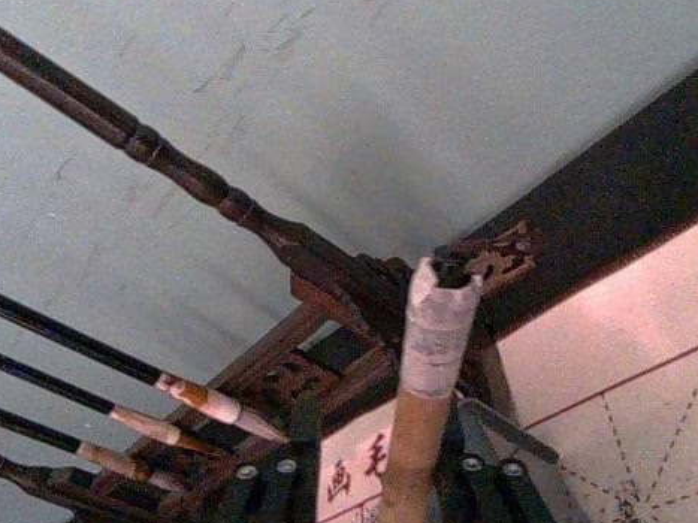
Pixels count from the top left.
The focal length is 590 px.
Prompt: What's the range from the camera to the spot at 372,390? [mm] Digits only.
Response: 372

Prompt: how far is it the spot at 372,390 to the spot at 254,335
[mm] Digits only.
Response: 134

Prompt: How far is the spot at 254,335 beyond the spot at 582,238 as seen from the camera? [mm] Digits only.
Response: 165

